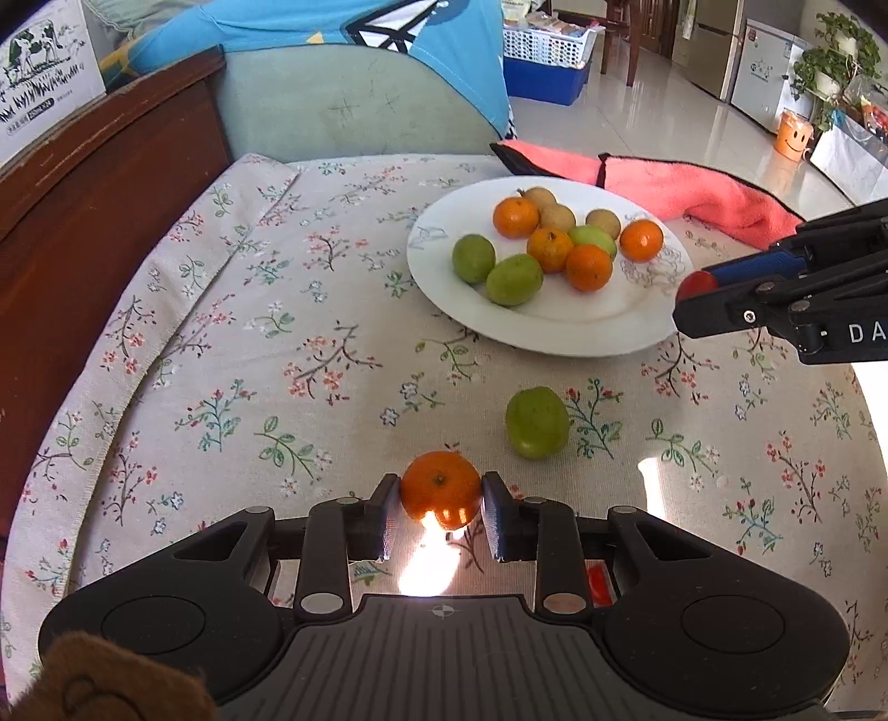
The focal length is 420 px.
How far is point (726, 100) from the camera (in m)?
1.88
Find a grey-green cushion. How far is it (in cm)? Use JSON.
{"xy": [355, 105], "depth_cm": 36.0}
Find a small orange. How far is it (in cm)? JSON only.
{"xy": [440, 488], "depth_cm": 14.1}
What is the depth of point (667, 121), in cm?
142.5
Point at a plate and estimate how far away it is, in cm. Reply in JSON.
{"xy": [583, 328], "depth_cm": 22.9}
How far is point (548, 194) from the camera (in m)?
0.29
